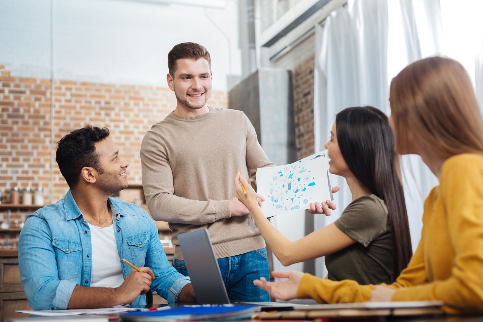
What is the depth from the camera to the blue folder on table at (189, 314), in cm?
105.2
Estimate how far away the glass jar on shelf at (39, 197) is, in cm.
537.5
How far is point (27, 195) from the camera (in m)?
5.336
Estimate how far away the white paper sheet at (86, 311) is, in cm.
131.9
